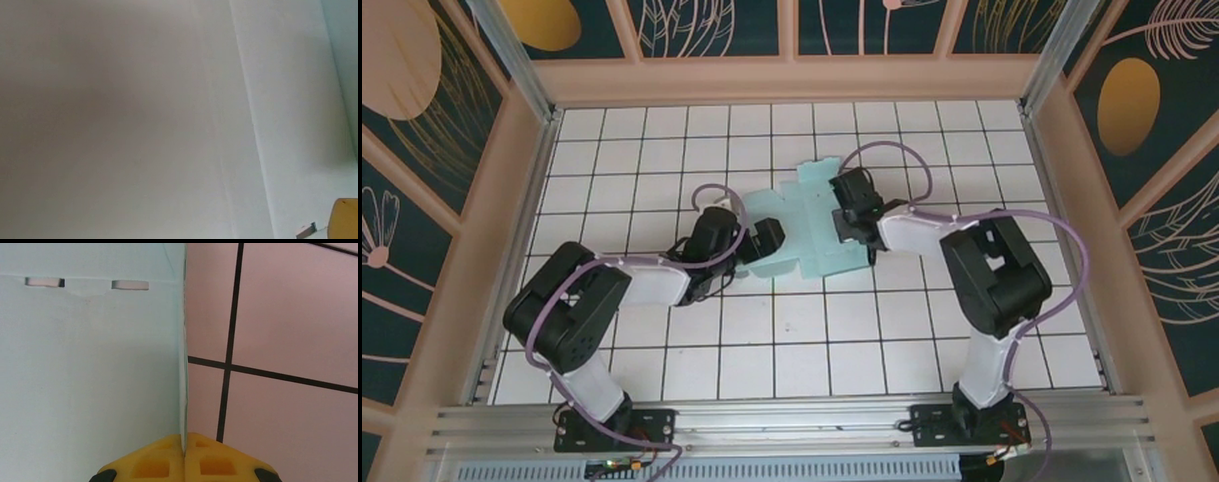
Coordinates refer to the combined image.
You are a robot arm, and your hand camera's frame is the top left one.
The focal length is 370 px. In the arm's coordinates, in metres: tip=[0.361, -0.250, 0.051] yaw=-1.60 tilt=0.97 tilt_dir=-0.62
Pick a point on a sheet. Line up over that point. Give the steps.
Sheet: pixel (82, 89)
Spot straight below the gripper: (72, 209)
Error right in the image ≈ 0.001 m
Error up in the image ≈ 0.042 m
Image right, in the arm's axes = (cos(yaw), sin(yaw)) = (cos(-1.60), sin(-1.60)) = (-0.029, -1.000)
Image up, in the arm's axes = (-sin(yaw), cos(yaw)) = (1.000, -0.029)
Move = error right × image right + error up × image up = 0.001 × (-0.029, -1.000) + 0.042 × (1.000, -0.029) = (0.042, -0.002) m
Target = tip + move = (0.361, -0.250) + (0.042, -0.002) = (0.403, -0.252) m
Length of the move = √(0.042² + (-0.002)²) = 0.042 m
Already lined up (within 0.02 m)? 0.042 ≥ 0.02, so no
